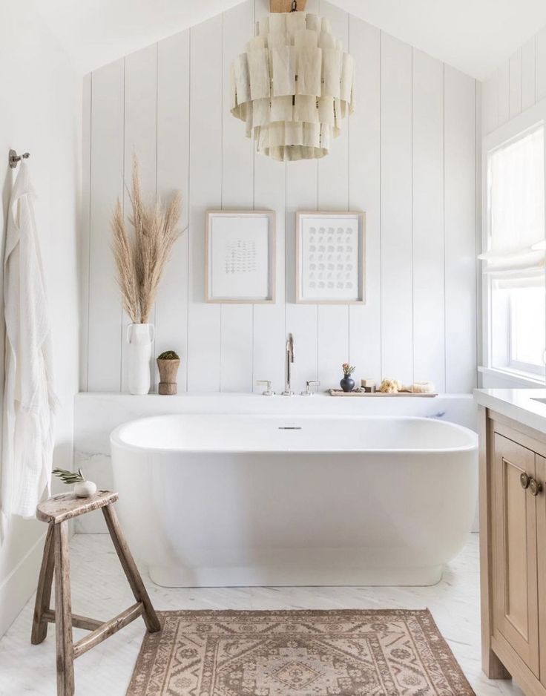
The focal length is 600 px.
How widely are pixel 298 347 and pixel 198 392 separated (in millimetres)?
642

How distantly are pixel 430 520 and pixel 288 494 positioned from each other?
608mm

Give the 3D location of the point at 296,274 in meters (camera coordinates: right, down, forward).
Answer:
(0.14, -0.43, 3.50)

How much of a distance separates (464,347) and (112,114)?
2.46m

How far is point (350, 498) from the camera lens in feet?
8.18

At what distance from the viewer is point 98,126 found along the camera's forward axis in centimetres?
345

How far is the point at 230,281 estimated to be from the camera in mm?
3492

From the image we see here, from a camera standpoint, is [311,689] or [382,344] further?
[382,344]

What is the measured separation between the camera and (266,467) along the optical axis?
2.47m

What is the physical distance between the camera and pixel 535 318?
125 inches

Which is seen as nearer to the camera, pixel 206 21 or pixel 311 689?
pixel 311 689

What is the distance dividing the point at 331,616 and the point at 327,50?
2.13 metres

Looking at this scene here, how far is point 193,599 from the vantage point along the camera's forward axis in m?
2.53

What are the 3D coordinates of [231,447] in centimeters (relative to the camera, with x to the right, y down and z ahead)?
(-23, 55, 335)

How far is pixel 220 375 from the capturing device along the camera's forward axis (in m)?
3.53

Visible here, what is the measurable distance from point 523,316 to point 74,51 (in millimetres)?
2802

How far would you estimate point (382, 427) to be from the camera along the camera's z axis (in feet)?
10.9

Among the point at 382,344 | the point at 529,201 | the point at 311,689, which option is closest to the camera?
the point at 311,689

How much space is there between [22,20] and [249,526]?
225 centimetres

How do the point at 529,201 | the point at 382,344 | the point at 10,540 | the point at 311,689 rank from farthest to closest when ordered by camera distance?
1. the point at 382,344
2. the point at 529,201
3. the point at 10,540
4. the point at 311,689

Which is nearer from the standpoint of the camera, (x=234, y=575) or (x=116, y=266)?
(x=234, y=575)

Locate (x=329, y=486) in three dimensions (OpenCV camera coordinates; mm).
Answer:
(234, 571, 2486)

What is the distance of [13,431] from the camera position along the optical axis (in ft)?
7.30
